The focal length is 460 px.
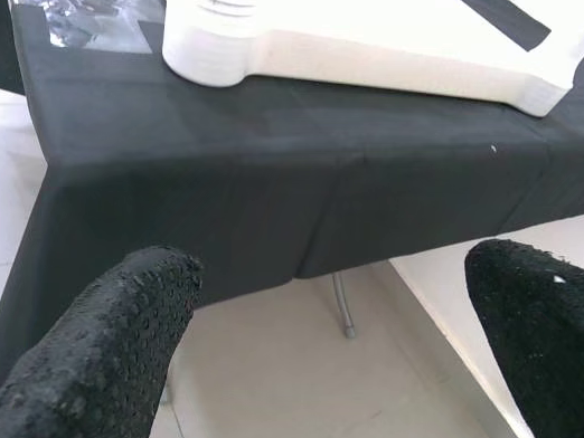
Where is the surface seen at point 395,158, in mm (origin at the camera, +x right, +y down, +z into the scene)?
(66, -38, 291)

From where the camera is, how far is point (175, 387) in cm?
86.3

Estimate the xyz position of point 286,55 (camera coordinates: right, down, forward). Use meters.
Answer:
(-0.003, -0.099, 0.276)

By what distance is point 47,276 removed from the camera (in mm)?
209

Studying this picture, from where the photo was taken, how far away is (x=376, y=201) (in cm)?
30.7

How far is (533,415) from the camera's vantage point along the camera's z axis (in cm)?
7.6

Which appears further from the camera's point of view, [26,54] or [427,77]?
[427,77]

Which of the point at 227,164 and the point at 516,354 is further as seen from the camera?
the point at 227,164

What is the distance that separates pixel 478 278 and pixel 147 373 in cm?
6.8

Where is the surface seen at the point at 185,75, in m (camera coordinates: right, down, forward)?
(-0.059, -0.079, 0.253)

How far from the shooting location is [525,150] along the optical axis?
1.243 feet

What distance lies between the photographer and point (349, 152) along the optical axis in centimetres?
27.0

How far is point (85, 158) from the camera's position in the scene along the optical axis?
190 mm

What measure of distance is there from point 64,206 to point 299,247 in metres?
0.147

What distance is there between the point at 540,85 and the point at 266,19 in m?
0.295

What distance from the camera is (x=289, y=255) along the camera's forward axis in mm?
296

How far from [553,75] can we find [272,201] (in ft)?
1.085

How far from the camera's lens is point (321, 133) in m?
0.269

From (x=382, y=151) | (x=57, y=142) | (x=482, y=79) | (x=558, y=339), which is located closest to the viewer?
(x=558, y=339)

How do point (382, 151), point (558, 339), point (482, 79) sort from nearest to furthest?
point (558, 339), point (382, 151), point (482, 79)

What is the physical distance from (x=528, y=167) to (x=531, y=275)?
356mm

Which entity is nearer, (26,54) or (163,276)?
(163,276)

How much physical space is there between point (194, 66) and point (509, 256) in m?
0.206
